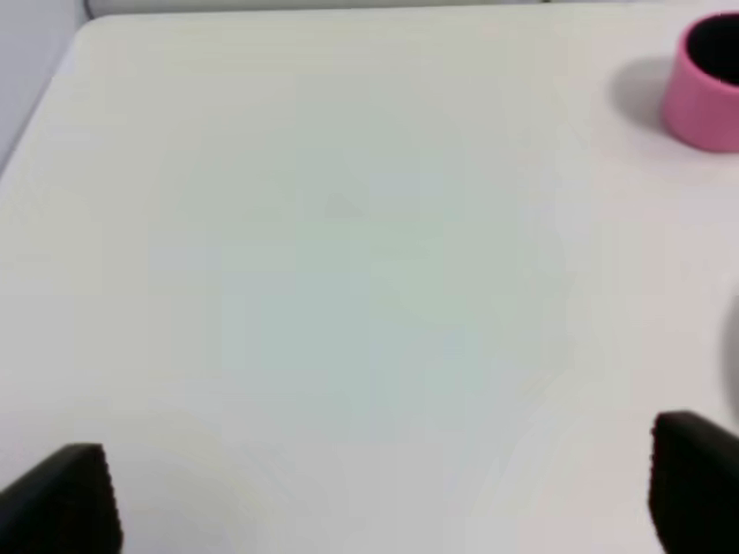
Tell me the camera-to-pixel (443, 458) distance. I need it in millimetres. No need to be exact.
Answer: 332 mm
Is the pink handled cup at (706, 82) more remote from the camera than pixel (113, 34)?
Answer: Nope
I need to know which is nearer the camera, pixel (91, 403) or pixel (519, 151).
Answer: Pixel (91, 403)
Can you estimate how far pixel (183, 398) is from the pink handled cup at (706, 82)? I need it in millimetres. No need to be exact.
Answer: 341 mm
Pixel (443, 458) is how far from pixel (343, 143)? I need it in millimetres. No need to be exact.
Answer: 227 mm
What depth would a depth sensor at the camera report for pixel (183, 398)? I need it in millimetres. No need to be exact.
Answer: 359 mm
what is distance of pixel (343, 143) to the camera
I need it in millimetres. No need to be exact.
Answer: 468 mm
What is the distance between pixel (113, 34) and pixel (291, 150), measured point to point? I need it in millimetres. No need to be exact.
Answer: 204 mm
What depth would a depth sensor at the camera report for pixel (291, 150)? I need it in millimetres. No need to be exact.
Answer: 466 mm
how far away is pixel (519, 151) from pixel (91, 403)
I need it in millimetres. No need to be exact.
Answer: 294 mm
